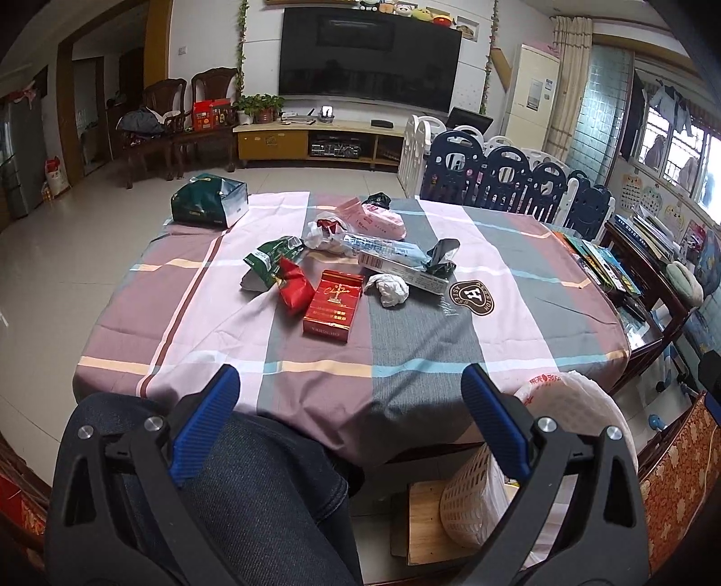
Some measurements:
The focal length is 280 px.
Input: How much further from the lens than the point at (193, 360) is the red cigarette box at pixel (332, 301)?
(a) 16.3 cm
(b) 9.0 cm
Output: b
Input: Report the depth value at the pink pack at pixel (374, 219).
(a) 46.6 cm
(b) 23.8 cm
Output: a
Input: the depth at the green packet at pixel (269, 259)?
(a) 11.7 cm
(b) 20.8 cm
(c) 37.0 cm
Output: c
Input: By what amount is the long white box at pixel (406, 271) deeper than the red wrapper at pixel (294, 289)?
(a) 7.5 cm
(b) 5.0 cm
Output: b
Input: From where this photo was taken, how far away is the green tissue box at pixel (210, 199)?
(a) 459.7 cm
(b) 47.5 cm
(c) 101.2 cm
(d) 215.7 cm
Output: b
Input: How far away from the viewer does the checked tablecloth at pixel (428, 334) sit?
(a) 55.5 cm
(b) 34.4 cm
Output: b
Input: I'd like to know how much farther the point at (124, 189) is than the crumpled white tissue at pixel (388, 290) from where the camera is.
(a) 159.5 cm
(b) 108.1 cm
Output: a
